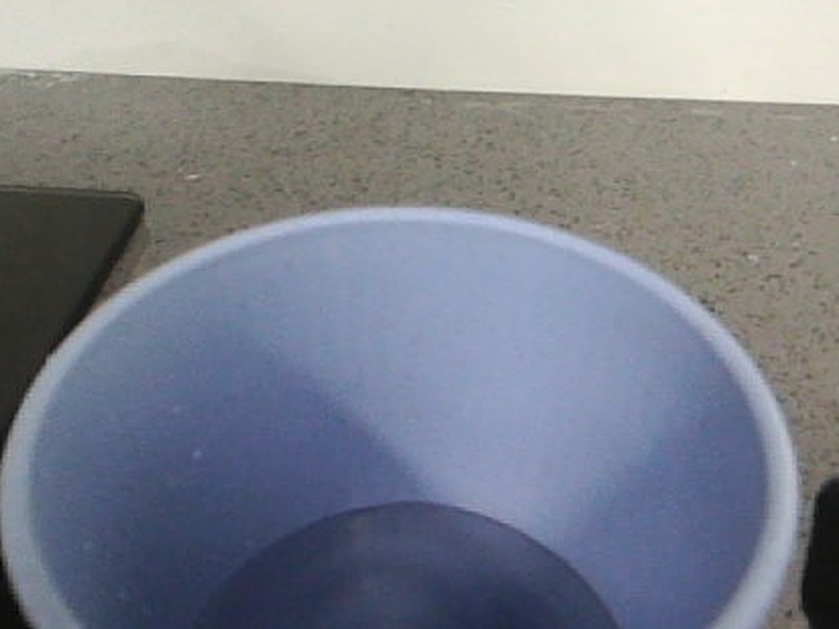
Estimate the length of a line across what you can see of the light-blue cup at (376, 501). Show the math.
Actual span ≈ 7.6 cm
Endpoints: (1, 501), (797, 501)
Span in pixels = 797 - 1 = 796 px
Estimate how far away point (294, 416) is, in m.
0.14
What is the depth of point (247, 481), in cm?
13.9
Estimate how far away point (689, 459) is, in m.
0.12
